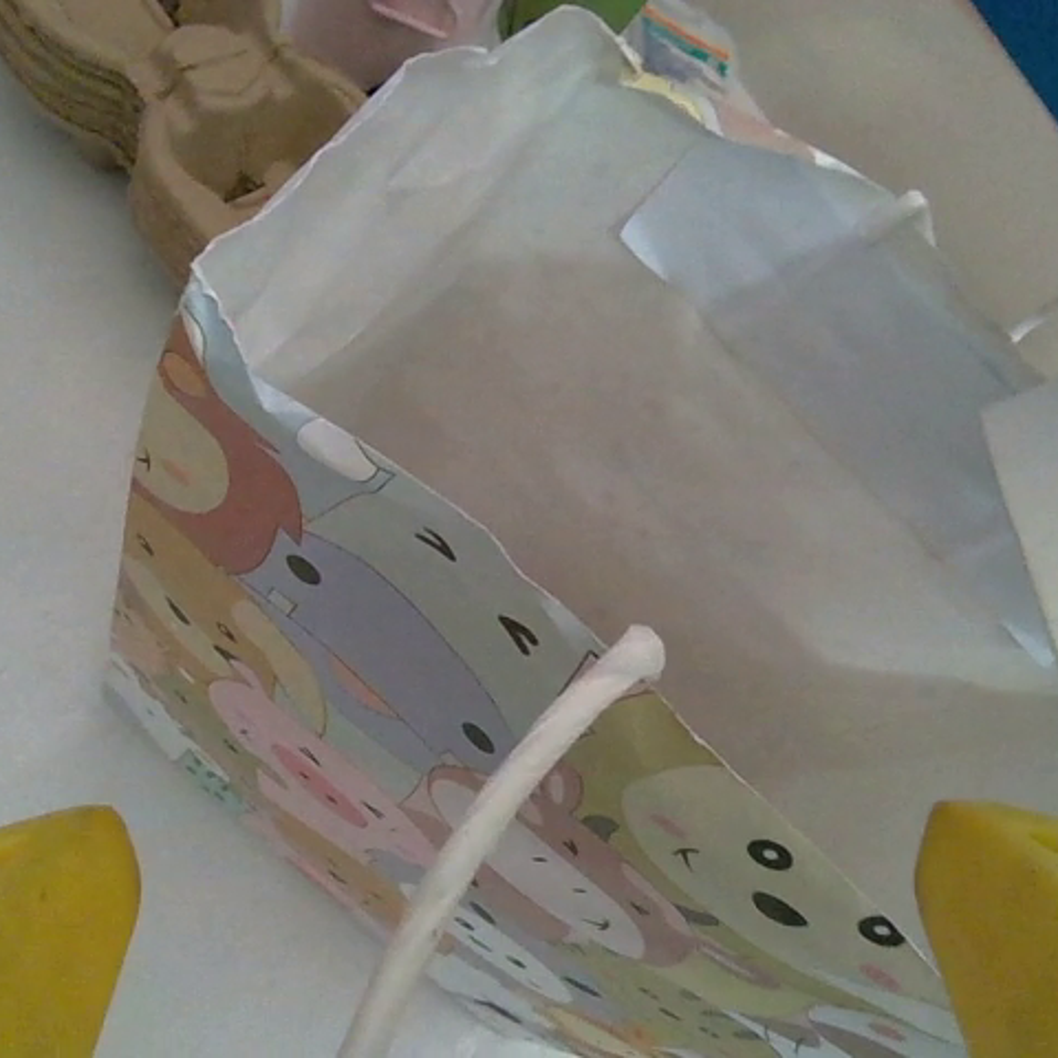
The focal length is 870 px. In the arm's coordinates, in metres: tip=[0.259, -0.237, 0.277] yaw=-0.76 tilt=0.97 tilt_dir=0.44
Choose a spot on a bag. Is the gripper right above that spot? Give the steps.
Bag: at (688, 364)
Spot straight below the gripper: (187, 902)
Error right in the picture ~ 0.072 m
Error up in the picture ~ 0.116 m
Picture right, in the arm's axes = (cos(yaw), sin(yaw)) = (cos(-0.76), sin(-0.76)) = (0.725, -0.689)
Picture up, in the arm's axes = (-sin(yaw), cos(yaw)) = (0.689, 0.725)
Move = error right * picture right + error up * picture up = 0.072 * (0.725, -0.689) + 0.116 * (0.689, 0.725) = (0.132, 0.034) m
New position = tip + move = (0.259, -0.237) + (0.132, 0.034) = (0.391, -0.203) m
Distance to move = sqrt(0.132**2 + 0.034**2) = 0.136 m
Lined up (within 0.02 m)? 0.136 >= 0.02, so no
